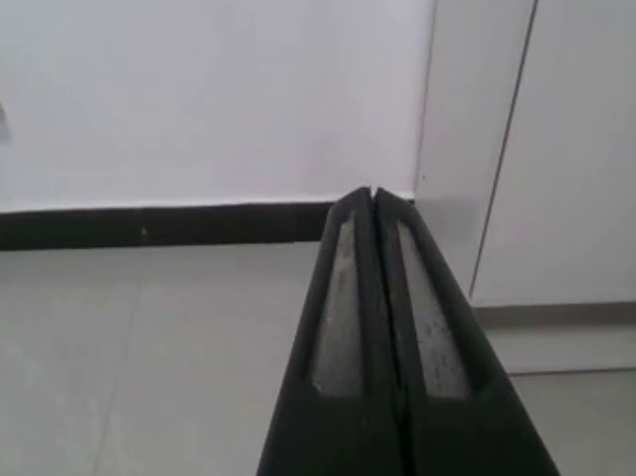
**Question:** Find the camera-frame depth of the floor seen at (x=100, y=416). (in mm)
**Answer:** ~668 mm

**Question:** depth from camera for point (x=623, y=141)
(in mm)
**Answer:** ~493 mm

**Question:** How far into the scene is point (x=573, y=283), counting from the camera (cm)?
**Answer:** ~60.9 cm

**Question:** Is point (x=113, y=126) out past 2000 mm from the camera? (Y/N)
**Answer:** N

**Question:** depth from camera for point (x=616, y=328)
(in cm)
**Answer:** ~72.2 cm

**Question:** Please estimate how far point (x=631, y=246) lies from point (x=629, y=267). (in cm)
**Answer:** ~3.0 cm

